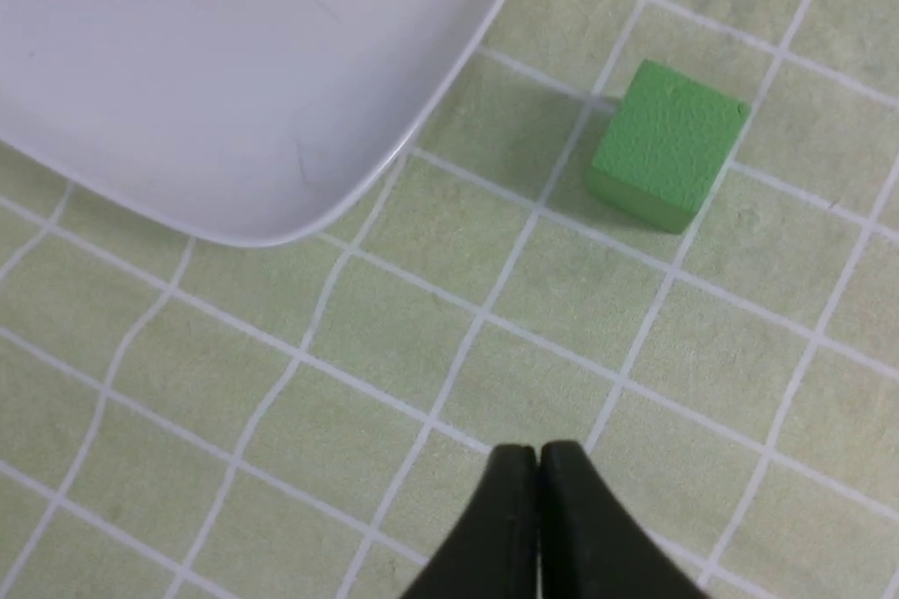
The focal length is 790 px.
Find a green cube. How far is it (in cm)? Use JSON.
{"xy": [677, 123], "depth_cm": 22.9}
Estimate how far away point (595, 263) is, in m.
0.260
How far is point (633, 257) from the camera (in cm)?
26.0
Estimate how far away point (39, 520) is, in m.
0.258
